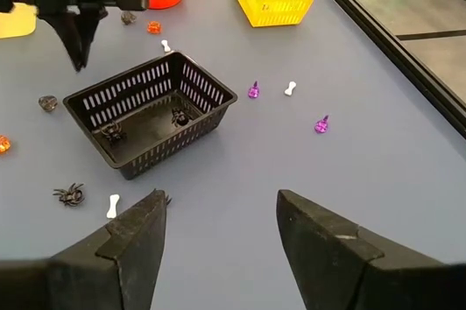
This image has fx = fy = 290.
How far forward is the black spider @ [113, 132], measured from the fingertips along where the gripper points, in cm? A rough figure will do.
around 23 centimeters
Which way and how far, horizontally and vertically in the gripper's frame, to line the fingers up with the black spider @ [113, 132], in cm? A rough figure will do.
left: 11 centimeters; down: 4 centimeters
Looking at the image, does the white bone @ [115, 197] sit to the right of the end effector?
no
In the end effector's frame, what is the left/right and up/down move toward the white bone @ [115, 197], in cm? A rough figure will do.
left: 9 centimeters; down: 8 centimeters
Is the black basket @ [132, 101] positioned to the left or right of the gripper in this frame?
left
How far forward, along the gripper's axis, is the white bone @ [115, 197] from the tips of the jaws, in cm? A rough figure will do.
around 16 centimeters
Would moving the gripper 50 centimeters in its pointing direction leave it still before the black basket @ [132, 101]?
no
